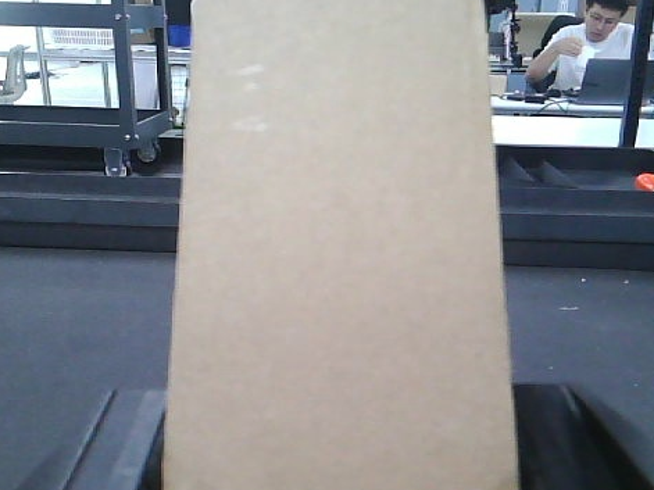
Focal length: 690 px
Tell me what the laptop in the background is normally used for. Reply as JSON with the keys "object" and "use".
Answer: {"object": "laptop", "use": "portable computing, such as writing, programming and browsing the web"}
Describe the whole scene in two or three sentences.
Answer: A plain brown, upright object fills the middle of the view, in front of a dark grey surface. Dark parts, probably the gripper's, show at the lower left and right edges. Behind it is a bright workspace with a dark wheeled frame on the left and a person in a white shirt sitting near a laptop on the right.
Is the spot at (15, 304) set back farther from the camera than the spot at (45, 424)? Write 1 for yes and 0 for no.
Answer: 1
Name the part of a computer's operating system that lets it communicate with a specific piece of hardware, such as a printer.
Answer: A device driver
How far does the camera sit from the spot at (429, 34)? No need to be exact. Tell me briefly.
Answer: 99 millimeters from the camera.
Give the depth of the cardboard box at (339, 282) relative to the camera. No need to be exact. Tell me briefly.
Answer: Around 94 millimeters.
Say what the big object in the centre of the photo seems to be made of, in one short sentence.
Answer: It seems to be made of brown cardboard.
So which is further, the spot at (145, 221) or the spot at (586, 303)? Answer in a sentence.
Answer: The spot at (145, 221) sits farther back.
